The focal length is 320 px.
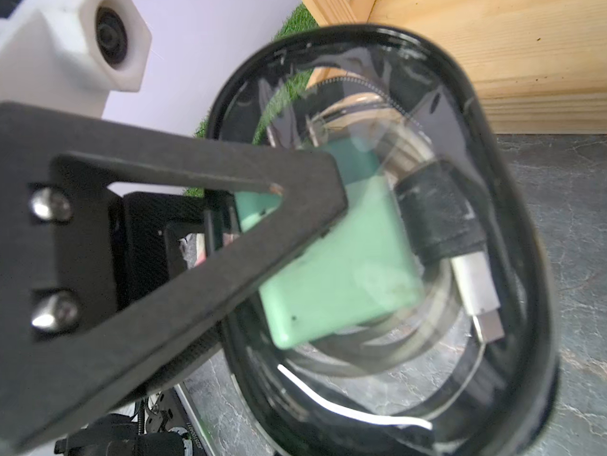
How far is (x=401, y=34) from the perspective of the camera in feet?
0.269

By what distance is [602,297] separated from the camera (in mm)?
219

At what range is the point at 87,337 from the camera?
0.189 ft

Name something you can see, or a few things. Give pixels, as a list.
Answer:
- white cable coil (435, 309)
- mint-green charger block (342, 261)

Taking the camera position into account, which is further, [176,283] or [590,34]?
[590,34]

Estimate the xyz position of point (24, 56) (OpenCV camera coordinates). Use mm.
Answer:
(-75, -43, 86)

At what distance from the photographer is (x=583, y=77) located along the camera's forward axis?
0.223 m

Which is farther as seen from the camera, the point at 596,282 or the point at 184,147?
the point at 596,282

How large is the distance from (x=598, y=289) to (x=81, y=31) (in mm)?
315

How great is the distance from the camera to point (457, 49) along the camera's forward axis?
354mm

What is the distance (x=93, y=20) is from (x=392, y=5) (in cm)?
45.9

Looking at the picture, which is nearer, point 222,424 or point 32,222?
point 32,222

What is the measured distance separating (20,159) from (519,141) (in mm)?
342

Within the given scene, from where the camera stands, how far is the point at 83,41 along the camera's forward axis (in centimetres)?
9.2

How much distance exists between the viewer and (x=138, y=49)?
11.6 centimetres

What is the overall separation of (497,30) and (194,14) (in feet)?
1.524

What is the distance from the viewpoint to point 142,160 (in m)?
0.070

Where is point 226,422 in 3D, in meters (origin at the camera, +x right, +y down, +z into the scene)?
(-0.097, 0.228, 0.399)
